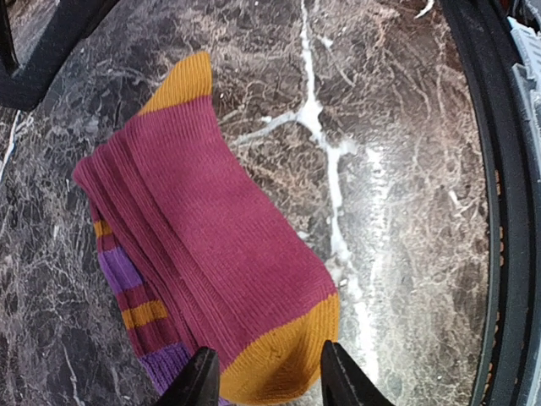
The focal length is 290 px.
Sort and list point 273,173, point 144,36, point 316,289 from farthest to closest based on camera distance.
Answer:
point 144,36, point 273,173, point 316,289

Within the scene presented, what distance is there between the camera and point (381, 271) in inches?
5.26

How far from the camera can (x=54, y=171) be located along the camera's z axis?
15.2 cm

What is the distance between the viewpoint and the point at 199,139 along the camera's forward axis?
141mm

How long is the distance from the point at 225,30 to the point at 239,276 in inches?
6.05

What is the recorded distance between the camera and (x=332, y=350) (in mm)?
82

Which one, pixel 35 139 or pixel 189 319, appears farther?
pixel 35 139

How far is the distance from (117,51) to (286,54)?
0.119m

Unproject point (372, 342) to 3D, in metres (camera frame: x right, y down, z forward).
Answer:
(0.054, 0.069, 0.126)

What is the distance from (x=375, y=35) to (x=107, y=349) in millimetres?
255

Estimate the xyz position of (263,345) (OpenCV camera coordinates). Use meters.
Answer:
(0.000, 0.061, 0.115)

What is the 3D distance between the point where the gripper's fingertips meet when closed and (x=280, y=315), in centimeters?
2.7

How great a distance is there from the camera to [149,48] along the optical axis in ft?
0.549

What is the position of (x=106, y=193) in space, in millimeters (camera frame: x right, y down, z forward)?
(-82, -6, 137)

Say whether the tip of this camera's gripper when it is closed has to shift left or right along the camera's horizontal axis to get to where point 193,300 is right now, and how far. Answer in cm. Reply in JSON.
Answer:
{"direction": "left", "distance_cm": 3.4}

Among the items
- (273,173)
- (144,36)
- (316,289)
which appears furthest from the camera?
(144,36)

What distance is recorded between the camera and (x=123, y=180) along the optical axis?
5.38 inches

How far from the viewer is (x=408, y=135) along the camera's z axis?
0.485 ft

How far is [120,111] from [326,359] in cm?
16.9

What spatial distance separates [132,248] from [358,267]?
0.112m

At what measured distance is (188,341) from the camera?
0.123 metres

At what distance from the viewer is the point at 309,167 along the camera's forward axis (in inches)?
5.74

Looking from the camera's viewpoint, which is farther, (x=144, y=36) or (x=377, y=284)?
(x=144, y=36)

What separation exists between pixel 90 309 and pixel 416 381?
0.182m

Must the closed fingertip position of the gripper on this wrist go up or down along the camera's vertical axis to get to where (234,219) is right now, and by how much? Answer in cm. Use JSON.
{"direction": "up", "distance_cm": 4.7}

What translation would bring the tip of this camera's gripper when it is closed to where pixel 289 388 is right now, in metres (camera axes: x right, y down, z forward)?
(0.010, 0.031, 0.022)
